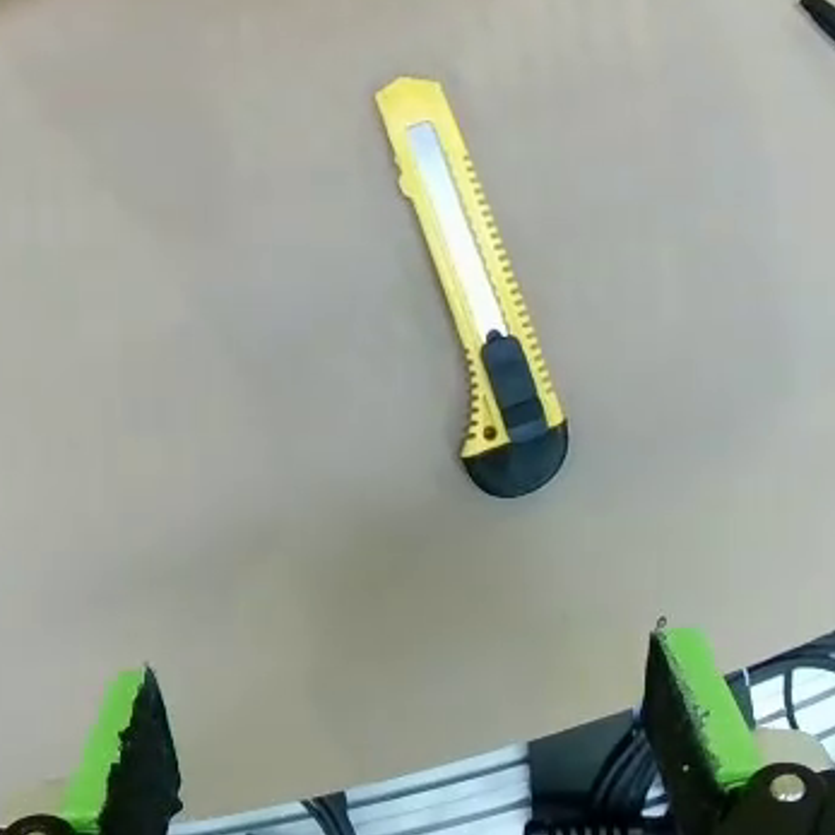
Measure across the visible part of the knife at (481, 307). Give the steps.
Actual size ~ 14.3 cm
Edges: (428, 81), (526, 493)
Size in pixels = sqrt((526 - 428)**2 + (493 - 81)**2) = 423 px
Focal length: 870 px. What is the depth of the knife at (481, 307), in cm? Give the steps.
Depth = focal length * actual size / size in pixels = 870 * 14.3 / 423 = 29.4 cm
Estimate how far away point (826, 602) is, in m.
0.303
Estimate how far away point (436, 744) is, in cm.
31.7
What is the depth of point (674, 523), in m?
0.301
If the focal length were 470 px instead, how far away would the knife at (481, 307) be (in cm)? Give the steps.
Depth = focal length * actual size / size in pixels = 470 * 14.3 / 423 = 15.9 cm
